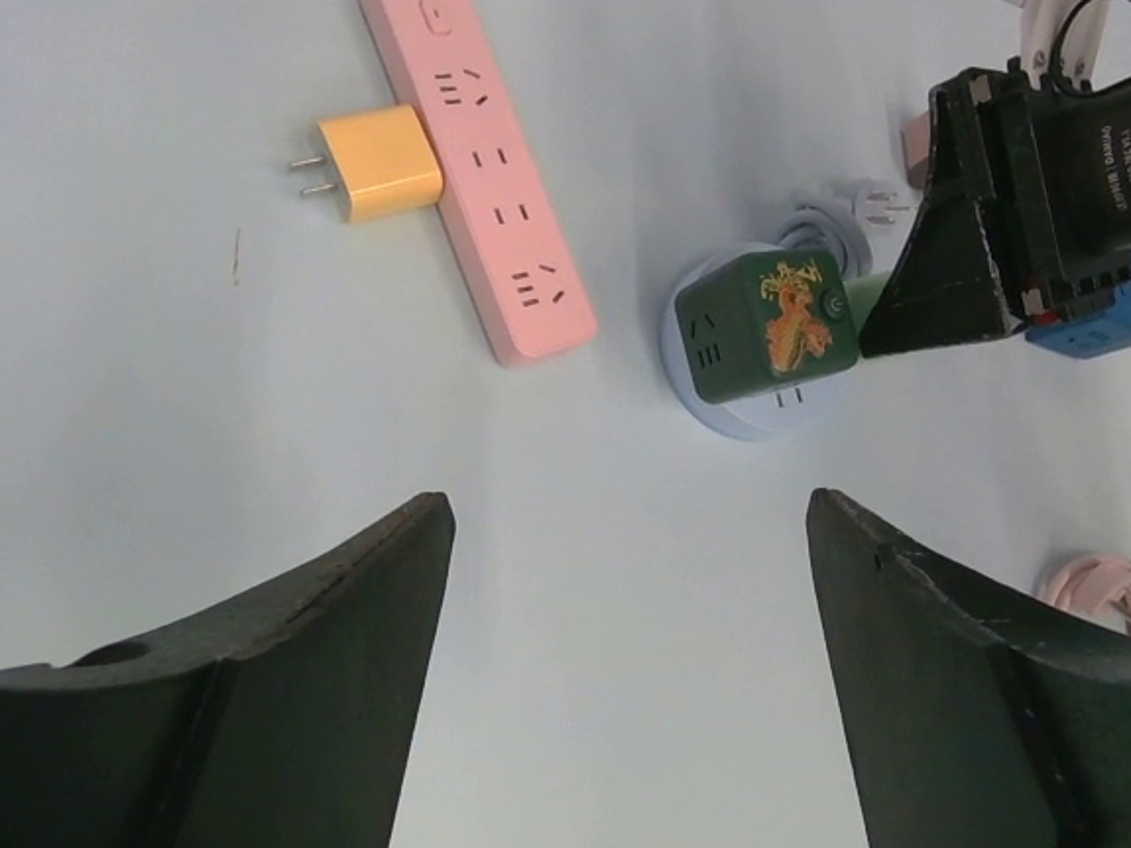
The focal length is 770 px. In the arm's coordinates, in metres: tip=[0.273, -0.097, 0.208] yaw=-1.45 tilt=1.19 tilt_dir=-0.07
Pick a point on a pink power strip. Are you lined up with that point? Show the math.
Pink power strip: at (504, 231)
Where the gripper would land if lowered straight down: (431, 576)
Gap right in the picture ≈ 0.016 m
Gap up in the picture ≈ 0.149 m
Picture right, in the arm's axes = (cos(yaw), sin(yaw)) = (cos(-1.45), sin(-1.45)) = (0.121, -0.993)
Picture up, in the arm's axes = (-sin(yaw), cos(yaw)) = (0.993, 0.121)
Move = gap right · picture right + gap up · picture up = 0.016 · (0.121, -0.993) + 0.149 · (0.993, 0.121) = (0.150, 0.002) m
Target = tip + move = (0.273, -0.097) + (0.150, 0.002) = (0.423, -0.095) m
Distance to move = √(0.150² + 0.002²) = 0.150 m
Lined up (within 0.02 m)? 0.150 ≥ 0.02, so no
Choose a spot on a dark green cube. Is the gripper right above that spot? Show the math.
Dark green cube: at (768, 325)
Where the gripper would land if lowered straight down: (431, 576)
Gap right in the picture ≈ 0.113 m
Gap up in the picture ≈ 0.098 m
Picture right, in the arm's axes = (cos(yaw), sin(yaw)) = (cos(-1.45), sin(-1.45)) = (0.121, -0.993)
Picture up, in the arm's axes = (-sin(yaw), cos(yaw)) = (0.993, 0.121)
Move = gap right · picture right + gap up · picture up = 0.113 · (0.121, -0.993) + 0.098 · (0.993, 0.121) = (0.111, -0.100) m
Target = tip + move = (0.273, -0.097) + (0.111, -0.100) = (0.384, -0.197) m
Distance to move = √(0.111² + (-0.100)²) = 0.149 m
Lined up (within 0.02 m)? 0.149 ≥ 0.02, so no
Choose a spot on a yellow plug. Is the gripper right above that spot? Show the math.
Yellow plug: at (382, 158)
Where the gripper would land if lowered straight down: (431, 576)
Gap right in the picture ≈ -0.038 m
Gap up in the picture ≈ 0.172 m
Picture right, in the arm's axes = (cos(yaw), sin(yaw)) = (cos(-1.45), sin(-1.45)) = (0.121, -0.993)
Picture up, in the arm's axes = (-sin(yaw), cos(yaw)) = (0.993, 0.121)
Move = gap right · picture right + gap up · picture up = -0.038 · (0.121, -0.993) + 0.172 · (0.993, 0.121) = (0.166, 0.059) m
Target = tip + move = (0.273, -0.097) + (0.166, 0.059) = (0.439, -0.038) m
Distance to move = √(0.166² + 0.059²) = 0.176 m
Lined up (within 0.02 m)? 0.176 ≥ 0.02, so no
